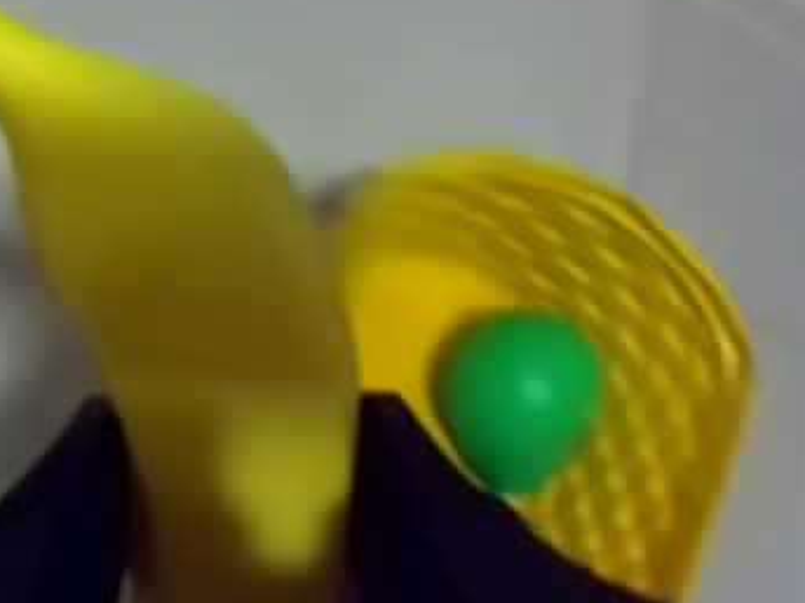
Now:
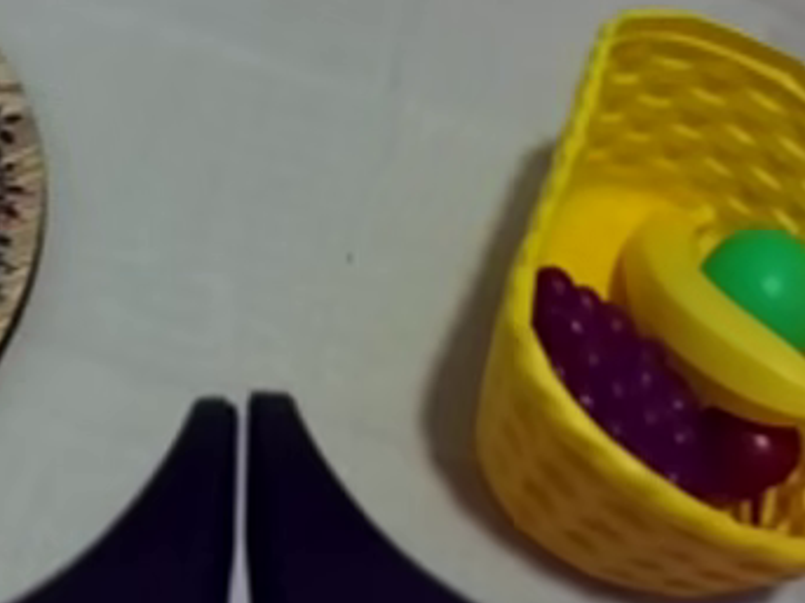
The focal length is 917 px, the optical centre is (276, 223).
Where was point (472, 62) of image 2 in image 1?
[248, 76]
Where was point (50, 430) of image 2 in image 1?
out of view
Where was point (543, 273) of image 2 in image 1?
hidden
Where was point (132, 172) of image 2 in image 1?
out of view
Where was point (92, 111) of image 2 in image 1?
out of view
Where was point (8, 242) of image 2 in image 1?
out of view
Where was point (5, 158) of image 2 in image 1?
out of view
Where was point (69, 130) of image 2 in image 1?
out of view
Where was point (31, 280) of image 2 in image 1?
out of view
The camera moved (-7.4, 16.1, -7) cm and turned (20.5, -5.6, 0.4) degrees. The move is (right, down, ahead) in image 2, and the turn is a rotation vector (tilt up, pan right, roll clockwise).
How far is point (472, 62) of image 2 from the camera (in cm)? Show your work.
In image 1: (248, 76)
Lens distortion: small
With the camera's turn undone = (248, 76) rotated by (-20.5, 5.6, -0.4) degrees = (339, 408)
Parallax in y = 408 − 62 = 346 px
Pixels from centre = 408 − 223 = 185 px
Depth = (focal length × move down − pixels from centre × move ahead) ÷ parallax = (917 × 16.1 − 185 × (-7)) ÷ 346 = (14763.7 − (-1295)) ÷ 346 = 16058.7 ÷ 346 = 46.4 cm
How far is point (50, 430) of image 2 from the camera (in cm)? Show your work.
In image 1: out of view, so can't triangulate
Depth by eye ≈ 31.9 cm
